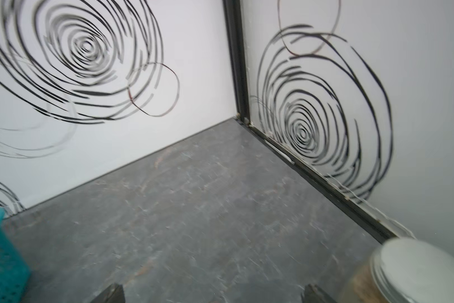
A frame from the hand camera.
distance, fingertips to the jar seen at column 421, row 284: 4.7 in
